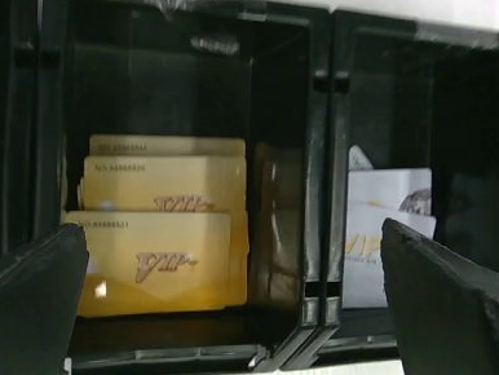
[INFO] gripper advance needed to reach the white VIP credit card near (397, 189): 109 mm
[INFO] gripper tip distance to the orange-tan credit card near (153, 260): 122 mm
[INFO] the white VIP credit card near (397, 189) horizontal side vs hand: right
